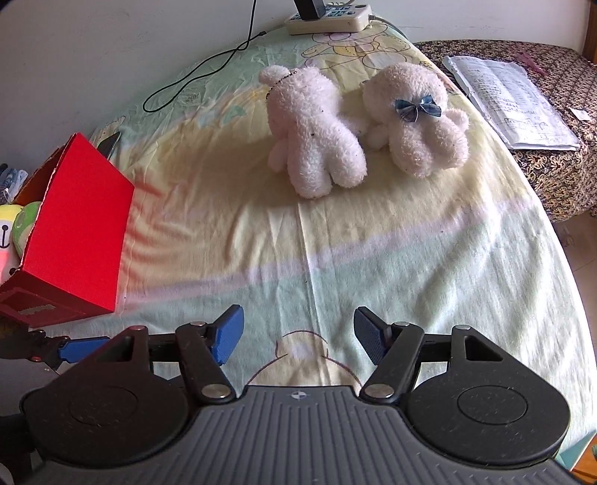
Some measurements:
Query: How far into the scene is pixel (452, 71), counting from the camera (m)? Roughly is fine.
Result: 0.45 m
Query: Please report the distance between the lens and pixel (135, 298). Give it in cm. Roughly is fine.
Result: 26 cm
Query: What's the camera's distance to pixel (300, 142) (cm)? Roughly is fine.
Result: 23 cm
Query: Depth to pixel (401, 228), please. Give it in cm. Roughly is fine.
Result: 21 cm
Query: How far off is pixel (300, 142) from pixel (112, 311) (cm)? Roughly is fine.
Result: 27 cm
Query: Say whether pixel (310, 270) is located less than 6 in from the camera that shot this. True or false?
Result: false
